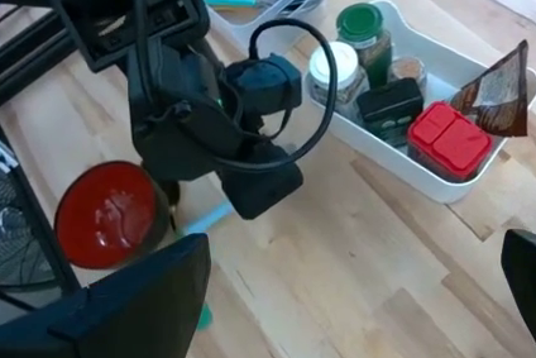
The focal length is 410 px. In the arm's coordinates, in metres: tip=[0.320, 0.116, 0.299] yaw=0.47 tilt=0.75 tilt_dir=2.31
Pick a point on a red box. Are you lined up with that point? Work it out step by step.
Red box: pixel (450, 139)
Going straight down, the gripper lands at: (415, 314)
Offset right in the image: about 0.042 m
Offset up in the image: about 0.139 m
Image right, in the arm's axes = (cos(yaw), sin(yaw)) = (cos(0.47), sin(0.47)) = (0.892, 0.453)
Image up, in the arm's axes = (-sin(yaw), cos(yaw)) = (-0.453, 0.892)
Move = offset right * image right + offset up * image up = 0.042 * (0.892, 0.453) + 0.139 * (-0.453, 0.892) = (-0.026, 0.143) m
Target = tip + move = (0.320, 0.116) + (-0.026, 0.143) = (0.294, 0.259) m
Distance to move = sqrt((-0.026)^2 + 0.143^2) = 0.145 m
Lined up (within 0.02 m)? 0.145 >= 0.02, so no
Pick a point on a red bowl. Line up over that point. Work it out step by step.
Red bowl: pixel (109, 213)
Going straight down, the gripper lands at: (415, 314)
Offset right in the image: about -0.313 m
Offset up in the image: about 0.103 m
Image right, in the arm's axes = (cos(yaw), sin(yaw)) = (cos(0.47), sin(0.47)) = (0.892, 0.453)
Image up, in the arm's axes = (-sin(yaw), cos(yaw)) = (-0.453, 0.892)
Move = offset right * image right + offset up * image up = -0.313 * (0.892, 0.453) + 0.103 * (-0.453, 0.892) = (-0.326, -0.050) m
Target = tip + move = (0.320, 0.116) + (-0.326, -0.050) = (-0.006, 0.066) m
Distance to move = sqrt((-0.326)^2 + (-0.050)^2) = 0.330 m
Lined up already (within 0.02 m)? 0.330 >= 0.02, so no
